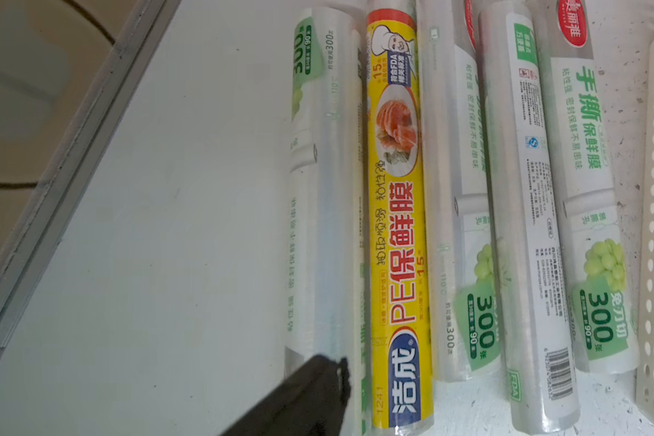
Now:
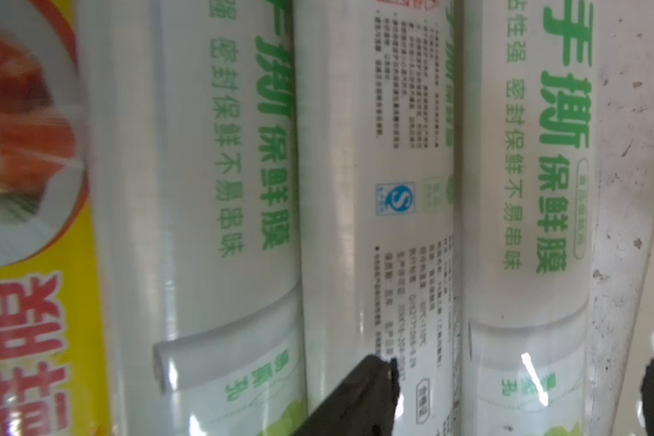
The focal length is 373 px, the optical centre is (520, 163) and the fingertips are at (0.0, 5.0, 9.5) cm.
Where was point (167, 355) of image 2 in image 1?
[458, 200]
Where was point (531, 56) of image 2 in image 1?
[573, 89]
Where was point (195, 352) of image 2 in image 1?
[465, 201]
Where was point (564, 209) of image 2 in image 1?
[596, 143]
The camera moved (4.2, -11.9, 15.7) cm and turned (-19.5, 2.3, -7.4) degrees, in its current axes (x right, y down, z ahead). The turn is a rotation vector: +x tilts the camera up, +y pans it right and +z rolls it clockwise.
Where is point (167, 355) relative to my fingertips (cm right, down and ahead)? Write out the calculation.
In image 1: (458, 200)
Lens distortion: small
With the camera's turn undone = (458, 200) rotated by (19.5, -2.3, 7.4) degrees = (444, 61)
Parallax in y = 61 − 355 = -294 px
Pixels from centre = 61 − 163 = -102 px
Depth = (focal length × move down − pixels from centre × move ahead) / parallax = (373 × (-11.9) − (-102) × 15.7) / (-294) = (-4438.7 − (-1601.4)) / (-294) = -2837.3 / (-294) = 9.7 cm
Right of the camera ≈ -9.2 cm
Down from the camera ≈ 4.7 cm
From the fingertips = (right, down, depth) − fingertips = (-9.2, 4.7, 9.7) − (0.0, 5.0, 9.5) = (-9.2, -0.3, 0.2) cm
Is that point where the fingertips would close? no
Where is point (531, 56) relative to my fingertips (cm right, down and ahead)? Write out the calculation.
In image 1: (573, 89)
Lens distortion: small
With the camera's turn undone = (573, 89) rotated by (19.5, -2.3, 7.4) degrees = (583, -49)
Parallax in y = -49 − 56 = -105 px
Pixels from centre = -49 − 163 = -212 px
Depth = (focal length × move down − pixels from centre × move ahead) / parallax = (373 × (-11.9) − (-212) × 15.7) / (-105) = (-4438.7 − (-3328.4)) / (-105) = -1110.3 / (-105) = 10.6 cm
Right of the camera ≈ 0.3 cm
Down from the camera ≈ -2.8 cm
From the fingertips = (right, down, depth) − fingertips = (0.3, -2.8, 10.6) − (0.0, 5.0, 9.5) = (0.3, -7.8, 1.1) cm
Is that point where the fingertips would close? no
